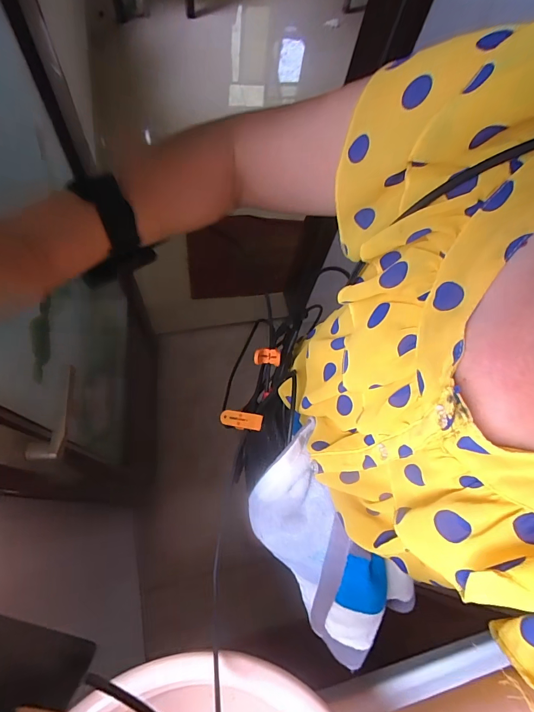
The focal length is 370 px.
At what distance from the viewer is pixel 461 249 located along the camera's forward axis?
0.720 ft

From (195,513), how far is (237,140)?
3.235 ft

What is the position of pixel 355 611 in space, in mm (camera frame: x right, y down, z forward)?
(87, 251, 362)

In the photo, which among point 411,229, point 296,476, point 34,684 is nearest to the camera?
point 34,684

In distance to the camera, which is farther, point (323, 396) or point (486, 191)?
point (323, 396)

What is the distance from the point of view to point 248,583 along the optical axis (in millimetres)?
982

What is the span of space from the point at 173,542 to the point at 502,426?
98.8 centimetres

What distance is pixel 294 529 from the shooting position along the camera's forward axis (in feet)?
1.161

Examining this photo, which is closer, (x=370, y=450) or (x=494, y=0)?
(x=370, y=450)

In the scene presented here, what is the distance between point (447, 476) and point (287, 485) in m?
0.170

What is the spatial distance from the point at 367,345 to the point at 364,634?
31.3 centimetres

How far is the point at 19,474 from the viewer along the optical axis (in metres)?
0.412

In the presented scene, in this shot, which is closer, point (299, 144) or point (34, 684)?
point (34, 684)

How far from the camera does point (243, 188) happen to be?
1.155 ft

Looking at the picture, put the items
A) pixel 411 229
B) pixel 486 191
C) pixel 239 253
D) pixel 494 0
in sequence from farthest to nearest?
pixel 239 253
pixel 494 0
pixel 411 229
pixel 486 191

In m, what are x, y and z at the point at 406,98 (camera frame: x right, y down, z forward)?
(0.089, -0.165, 0.235)

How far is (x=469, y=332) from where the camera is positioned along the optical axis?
0.216 m

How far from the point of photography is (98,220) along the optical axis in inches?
11.52

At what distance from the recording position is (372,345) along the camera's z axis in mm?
273

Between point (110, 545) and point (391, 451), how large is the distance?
0.880 meters

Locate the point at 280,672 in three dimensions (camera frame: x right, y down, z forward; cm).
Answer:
(1.4, 31.8, 37.0)

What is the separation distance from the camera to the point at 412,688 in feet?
1.594

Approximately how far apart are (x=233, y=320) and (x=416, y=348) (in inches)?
54.62
